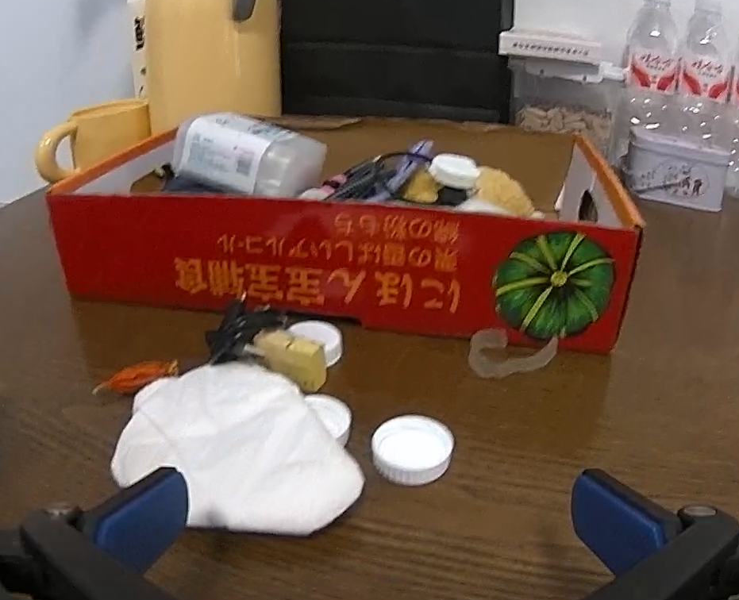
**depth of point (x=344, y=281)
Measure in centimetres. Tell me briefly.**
Approximately 29.7 cm.

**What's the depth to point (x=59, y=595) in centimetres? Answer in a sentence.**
That's 7.0 cm.

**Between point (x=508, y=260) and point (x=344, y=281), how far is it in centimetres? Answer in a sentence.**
I'd say 8.2 cm.

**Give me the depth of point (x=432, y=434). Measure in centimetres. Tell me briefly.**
Looks like 22.2 cm.

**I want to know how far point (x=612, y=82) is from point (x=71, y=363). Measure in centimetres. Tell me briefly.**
Approximately 52.0 cm.

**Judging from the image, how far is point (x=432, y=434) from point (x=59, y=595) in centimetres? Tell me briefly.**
roughly 16.8 cm

